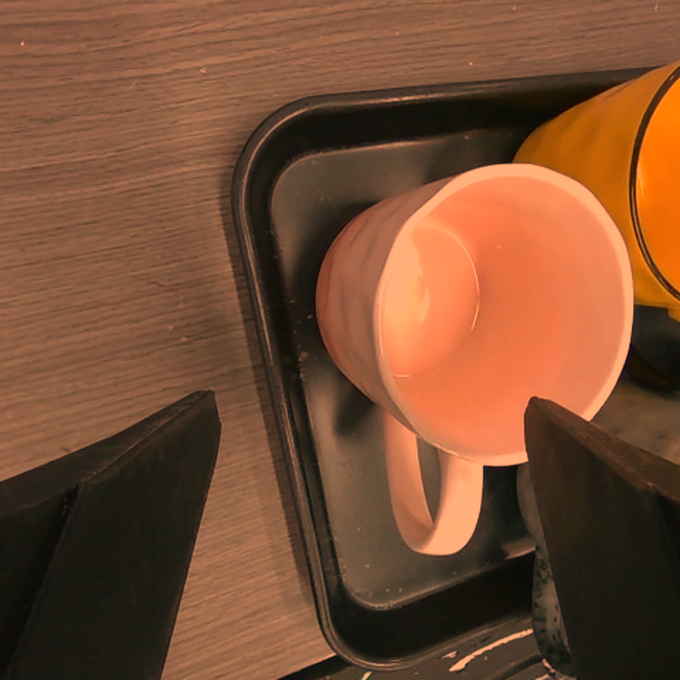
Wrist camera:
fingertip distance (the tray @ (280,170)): 0.11 metres
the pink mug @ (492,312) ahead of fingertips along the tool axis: 0.08 metres
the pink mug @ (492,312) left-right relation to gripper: Right
